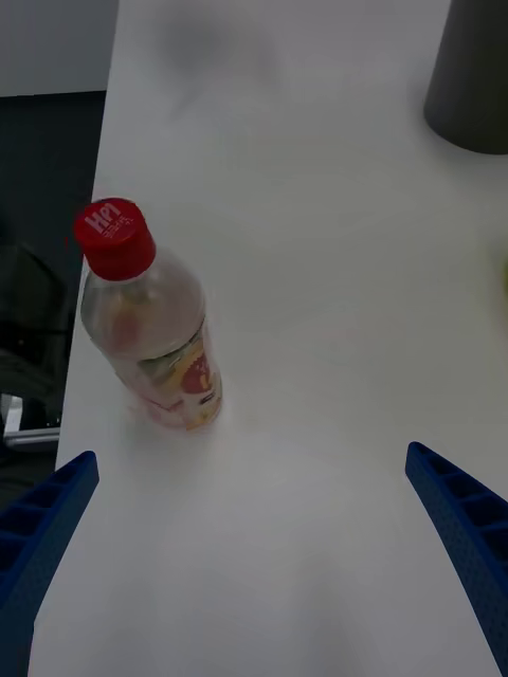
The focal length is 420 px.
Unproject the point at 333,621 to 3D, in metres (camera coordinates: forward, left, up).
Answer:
(0.274, -0.056, -0.187)

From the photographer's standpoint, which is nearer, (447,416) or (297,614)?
(297,614)

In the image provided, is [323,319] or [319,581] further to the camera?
[323,319]

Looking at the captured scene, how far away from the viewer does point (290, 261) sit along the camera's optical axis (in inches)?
16.69

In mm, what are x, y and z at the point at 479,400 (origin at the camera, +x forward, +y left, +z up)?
(355, -198, -51)

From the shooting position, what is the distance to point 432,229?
1.480ft

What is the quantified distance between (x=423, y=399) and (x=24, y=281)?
0.457m

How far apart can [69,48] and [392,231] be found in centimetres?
175.2

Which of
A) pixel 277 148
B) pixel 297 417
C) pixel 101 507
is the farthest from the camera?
pixel 277 148

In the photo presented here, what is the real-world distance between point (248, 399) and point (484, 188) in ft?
1.247

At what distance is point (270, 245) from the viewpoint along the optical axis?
434mm

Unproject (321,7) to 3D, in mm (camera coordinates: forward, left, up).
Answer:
(691, -121, 562)

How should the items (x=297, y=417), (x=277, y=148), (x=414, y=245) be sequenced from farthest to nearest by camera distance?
(x=277, y=148), (x=414, y=245), (x=297, y=417)

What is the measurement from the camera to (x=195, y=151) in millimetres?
507

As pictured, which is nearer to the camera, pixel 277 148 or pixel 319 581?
pixel 319 581

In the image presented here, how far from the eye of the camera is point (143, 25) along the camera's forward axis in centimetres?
66.0

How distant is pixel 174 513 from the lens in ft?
0.999

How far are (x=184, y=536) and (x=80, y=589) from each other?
7.6cm

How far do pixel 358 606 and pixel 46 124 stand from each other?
6.483 feet

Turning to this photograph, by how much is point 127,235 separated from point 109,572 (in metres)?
0.238

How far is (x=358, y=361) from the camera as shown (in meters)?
0.371

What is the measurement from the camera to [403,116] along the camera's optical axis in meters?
0.548

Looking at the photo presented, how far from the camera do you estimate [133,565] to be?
287 millimetres
